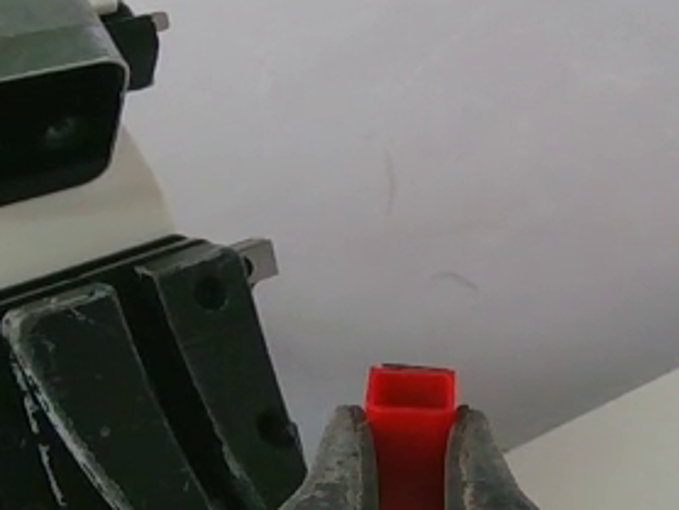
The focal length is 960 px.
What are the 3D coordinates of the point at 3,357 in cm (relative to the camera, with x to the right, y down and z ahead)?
(-6.7, 2.1, 19.7)

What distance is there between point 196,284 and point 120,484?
0.146ft

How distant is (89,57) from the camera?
0.187m

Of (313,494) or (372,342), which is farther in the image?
(372,342)

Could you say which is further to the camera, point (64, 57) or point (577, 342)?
point (577, 342)

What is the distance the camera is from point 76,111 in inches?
7.72

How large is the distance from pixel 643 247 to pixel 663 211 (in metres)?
0.033

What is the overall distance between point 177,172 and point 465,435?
0.599 metres

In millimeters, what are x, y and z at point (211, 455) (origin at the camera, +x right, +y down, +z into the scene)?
(-27, 42, 201)

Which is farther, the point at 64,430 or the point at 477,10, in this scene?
the point at 477,10

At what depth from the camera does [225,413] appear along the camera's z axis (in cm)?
20.1

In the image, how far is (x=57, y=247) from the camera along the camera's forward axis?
8.43 inches

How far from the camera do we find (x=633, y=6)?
2.203ft

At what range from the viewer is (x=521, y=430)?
2.604 ft

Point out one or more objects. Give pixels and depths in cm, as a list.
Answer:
- red pen cap (411, 457): 13.5 cm

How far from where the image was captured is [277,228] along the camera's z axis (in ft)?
2.371

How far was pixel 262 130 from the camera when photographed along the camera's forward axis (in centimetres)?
69.6

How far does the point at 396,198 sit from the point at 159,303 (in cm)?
52.3
